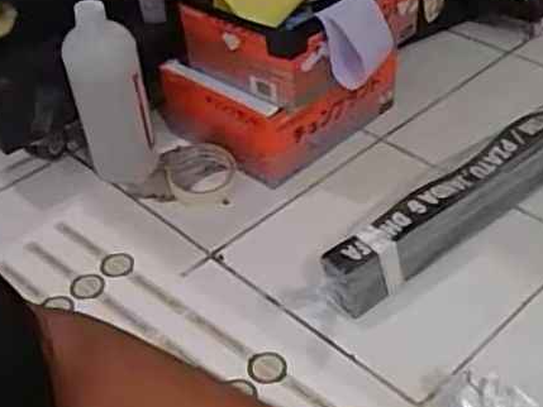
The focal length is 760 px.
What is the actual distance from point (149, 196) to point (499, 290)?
43.7cm

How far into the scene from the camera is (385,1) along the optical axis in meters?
0.947

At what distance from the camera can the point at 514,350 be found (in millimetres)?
744

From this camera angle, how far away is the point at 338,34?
850 millimetres

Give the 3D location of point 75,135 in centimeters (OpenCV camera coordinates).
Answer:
(-26.9, -9.2, 104.9)

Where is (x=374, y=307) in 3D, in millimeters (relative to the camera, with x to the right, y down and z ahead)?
(107, 110, 794)

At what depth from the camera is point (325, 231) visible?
33.73 inches

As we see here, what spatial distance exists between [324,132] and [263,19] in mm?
163

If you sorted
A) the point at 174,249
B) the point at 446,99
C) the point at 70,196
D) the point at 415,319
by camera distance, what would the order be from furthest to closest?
the point at 446,99 → the point at 70,196 → the point at 174,249 → the point at 415,319

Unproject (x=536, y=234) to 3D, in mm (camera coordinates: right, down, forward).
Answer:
(299, 35, 858)

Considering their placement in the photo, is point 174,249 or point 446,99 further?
point 446,99

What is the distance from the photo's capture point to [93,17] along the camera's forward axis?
2.928ft

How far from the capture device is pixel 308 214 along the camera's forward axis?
0.890 metres

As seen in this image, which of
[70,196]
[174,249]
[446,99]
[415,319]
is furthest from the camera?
[446,99]

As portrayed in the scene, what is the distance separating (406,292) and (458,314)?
59 millimetres

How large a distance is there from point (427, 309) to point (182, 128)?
41.3 centimetres

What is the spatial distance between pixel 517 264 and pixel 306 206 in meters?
0.248

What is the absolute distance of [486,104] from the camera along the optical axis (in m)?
1.079

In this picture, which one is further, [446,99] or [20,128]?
[446,99]

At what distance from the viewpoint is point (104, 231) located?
923 millimetres

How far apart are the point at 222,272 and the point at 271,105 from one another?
215 mm

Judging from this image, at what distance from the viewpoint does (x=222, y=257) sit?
0.872 m

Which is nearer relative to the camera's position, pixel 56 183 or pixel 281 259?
pixel 281 259
